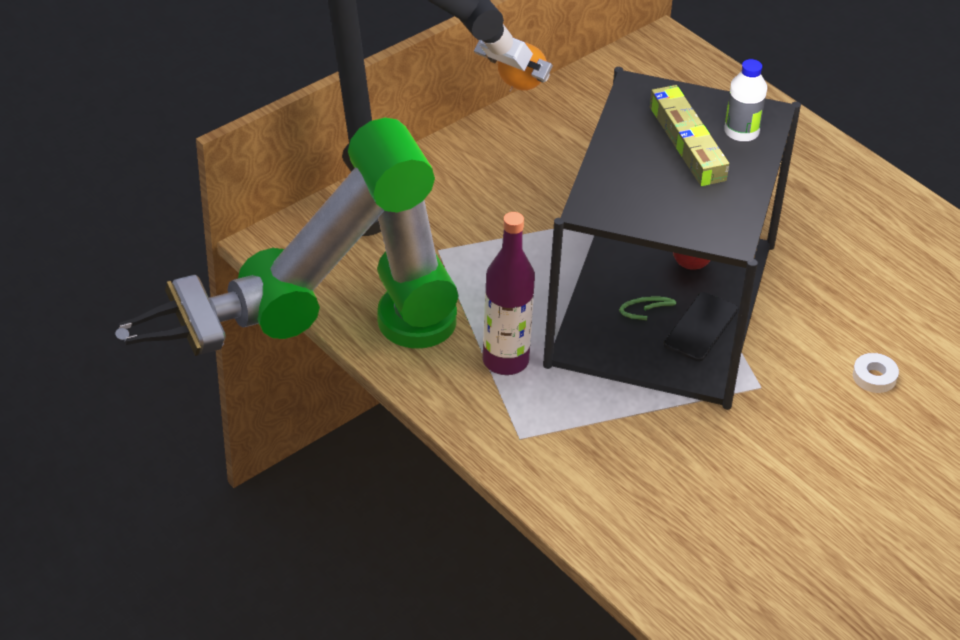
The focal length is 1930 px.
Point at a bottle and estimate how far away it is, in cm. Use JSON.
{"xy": [746, 103], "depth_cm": 298.5}
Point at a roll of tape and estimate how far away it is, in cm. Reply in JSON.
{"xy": [872, 380], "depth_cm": 308.2}
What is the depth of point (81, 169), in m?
4.397
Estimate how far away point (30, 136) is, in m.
4.476
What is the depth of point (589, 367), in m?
3.086
